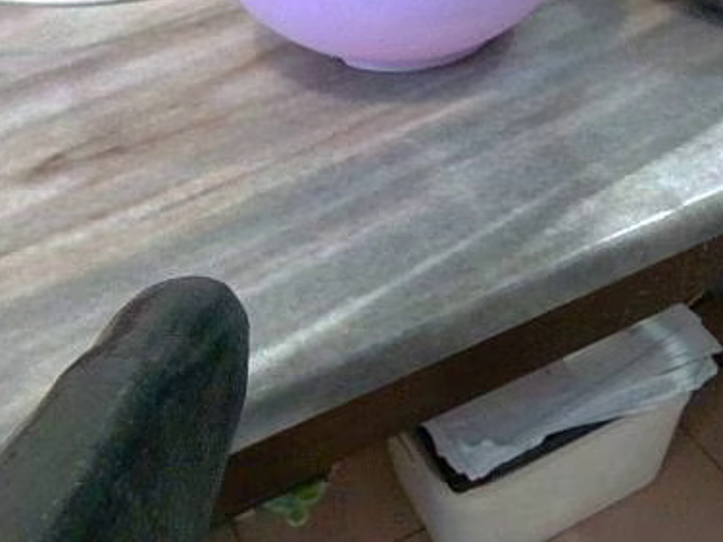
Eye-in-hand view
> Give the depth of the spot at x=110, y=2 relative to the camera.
33.9 centimetres
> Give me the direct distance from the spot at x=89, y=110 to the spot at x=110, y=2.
8.3 centimetres
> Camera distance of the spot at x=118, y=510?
6.4 centimetres
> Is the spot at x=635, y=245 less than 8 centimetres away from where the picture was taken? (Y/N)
N
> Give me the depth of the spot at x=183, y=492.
7.9 centimetres
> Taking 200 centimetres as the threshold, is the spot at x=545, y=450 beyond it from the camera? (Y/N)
N
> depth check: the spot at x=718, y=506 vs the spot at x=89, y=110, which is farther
The spot at x=718, y=506
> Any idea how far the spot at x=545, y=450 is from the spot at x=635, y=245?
54.7 centimetres
